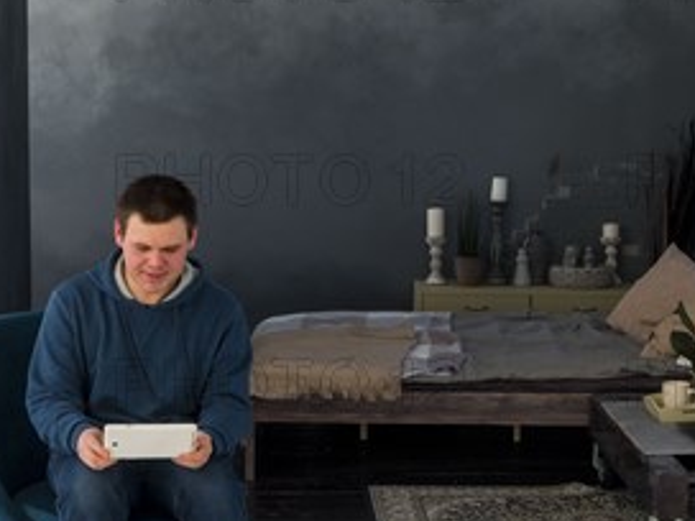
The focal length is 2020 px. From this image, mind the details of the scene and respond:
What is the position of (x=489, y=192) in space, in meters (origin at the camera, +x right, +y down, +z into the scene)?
(0.71, -0.34, 10.09)

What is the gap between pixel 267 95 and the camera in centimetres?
1007

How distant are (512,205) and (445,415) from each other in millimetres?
2974

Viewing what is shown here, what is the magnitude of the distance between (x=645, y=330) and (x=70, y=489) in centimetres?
374

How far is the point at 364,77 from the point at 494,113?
0.67 metres

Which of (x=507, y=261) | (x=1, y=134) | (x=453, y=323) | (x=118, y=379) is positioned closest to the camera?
(x=118, y=379)

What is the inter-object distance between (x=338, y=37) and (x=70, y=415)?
5.40 metres

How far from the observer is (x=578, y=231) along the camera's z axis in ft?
33.3

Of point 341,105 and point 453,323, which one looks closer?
point 453,323

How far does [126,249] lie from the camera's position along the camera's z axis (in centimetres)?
491

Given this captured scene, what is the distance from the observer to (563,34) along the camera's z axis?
10.0 m

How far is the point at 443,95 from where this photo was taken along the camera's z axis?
10055 millimetres

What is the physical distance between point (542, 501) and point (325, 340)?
1277 mm

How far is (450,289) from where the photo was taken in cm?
972

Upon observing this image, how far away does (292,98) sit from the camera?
10069 millimetres

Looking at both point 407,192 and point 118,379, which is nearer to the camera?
point 118,379

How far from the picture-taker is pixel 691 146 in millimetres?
9897

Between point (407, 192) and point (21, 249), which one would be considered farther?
point (407, 192)

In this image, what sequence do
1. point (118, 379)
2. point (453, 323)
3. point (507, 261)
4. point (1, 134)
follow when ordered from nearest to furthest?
point (118, 379)
point (1, 134)
point (453, 323)
point (507, 261)

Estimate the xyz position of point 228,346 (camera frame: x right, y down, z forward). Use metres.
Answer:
(-0.29, 0.21, 5.00)

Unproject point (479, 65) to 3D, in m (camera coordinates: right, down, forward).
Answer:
(0.65, -0.97, 10.02)

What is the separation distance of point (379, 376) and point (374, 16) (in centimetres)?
315

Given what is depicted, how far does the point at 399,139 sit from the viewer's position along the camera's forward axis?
10.1 meters
